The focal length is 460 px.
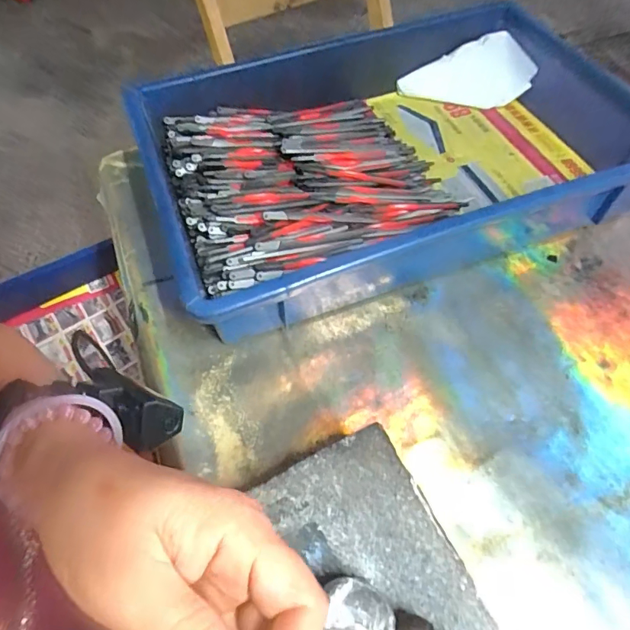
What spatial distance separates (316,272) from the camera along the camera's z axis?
320 mm

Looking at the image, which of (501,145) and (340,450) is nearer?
(340,450)

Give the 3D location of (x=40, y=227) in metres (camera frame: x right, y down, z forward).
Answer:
(-0.749, -0.237, 1.247)

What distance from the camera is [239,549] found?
15.4cm

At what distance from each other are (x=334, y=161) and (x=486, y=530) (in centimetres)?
32.2

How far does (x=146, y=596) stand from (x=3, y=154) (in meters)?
1.749

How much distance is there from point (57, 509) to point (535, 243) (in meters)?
0.412

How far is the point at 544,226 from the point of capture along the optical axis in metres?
0.419

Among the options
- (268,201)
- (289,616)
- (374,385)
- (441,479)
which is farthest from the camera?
(268,201)

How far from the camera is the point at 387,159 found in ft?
1.432

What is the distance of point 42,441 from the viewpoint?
0.663ft

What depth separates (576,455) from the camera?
315 mm

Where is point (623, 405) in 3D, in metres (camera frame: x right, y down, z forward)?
(0.225, 0.067, 0.336)

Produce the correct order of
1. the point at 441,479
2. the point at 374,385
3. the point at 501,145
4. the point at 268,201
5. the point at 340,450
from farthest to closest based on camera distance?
the point at 501,145 → the point at 268,201 → the point at 374,385 → the point at 441,479 → the point at 340,450

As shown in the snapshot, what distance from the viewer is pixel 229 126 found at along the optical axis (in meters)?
0.458

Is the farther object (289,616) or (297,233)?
(297,233)

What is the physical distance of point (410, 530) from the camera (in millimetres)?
238

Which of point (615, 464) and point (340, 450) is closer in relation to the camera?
point (340, 450)

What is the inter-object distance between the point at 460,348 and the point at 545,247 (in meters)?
0.139

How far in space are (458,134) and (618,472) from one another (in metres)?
0.366

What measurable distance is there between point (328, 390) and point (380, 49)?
0.398 metres

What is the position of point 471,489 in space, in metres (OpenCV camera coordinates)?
(0.105, 0.117, 0.305)

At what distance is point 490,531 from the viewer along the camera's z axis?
0.290m
